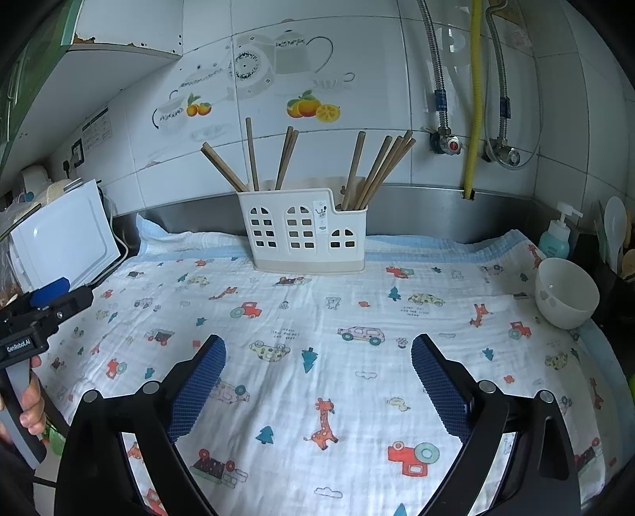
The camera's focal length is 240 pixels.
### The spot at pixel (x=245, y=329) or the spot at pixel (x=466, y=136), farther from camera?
The spot at pixel (x=466, y=136).

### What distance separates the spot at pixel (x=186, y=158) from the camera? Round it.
46 cm.

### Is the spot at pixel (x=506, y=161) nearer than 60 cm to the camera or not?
Yes.

